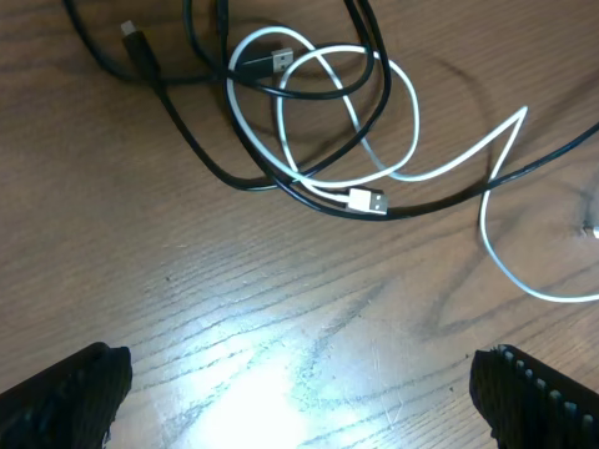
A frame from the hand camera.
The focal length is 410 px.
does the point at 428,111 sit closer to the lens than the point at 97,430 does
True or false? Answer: False.
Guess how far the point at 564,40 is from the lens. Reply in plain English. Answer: 28.1 centimeters from the camera.
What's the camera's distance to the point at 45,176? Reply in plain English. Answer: About 21.5 centimeters from the camera.
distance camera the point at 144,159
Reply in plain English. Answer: I'd estimate 22.5 centimeters.
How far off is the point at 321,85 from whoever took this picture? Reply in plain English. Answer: Somewhere near 24.5 centimeters.
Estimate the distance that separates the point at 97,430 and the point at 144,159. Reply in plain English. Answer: I get 16.6 centimeters.
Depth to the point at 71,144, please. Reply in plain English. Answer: Somewhere near 21.7 centimeters.
